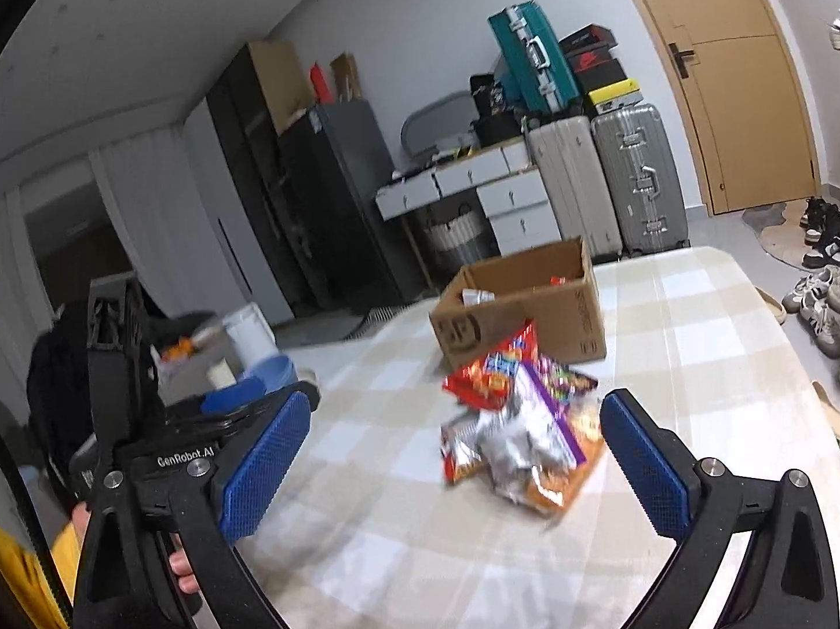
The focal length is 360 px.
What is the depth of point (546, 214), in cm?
181.6
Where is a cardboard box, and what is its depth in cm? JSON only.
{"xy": [569, 319], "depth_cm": 38.3}
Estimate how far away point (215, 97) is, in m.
2.372
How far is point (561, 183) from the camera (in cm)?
169.7
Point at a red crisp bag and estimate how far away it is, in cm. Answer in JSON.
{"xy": [482, 384], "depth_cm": 30.0}
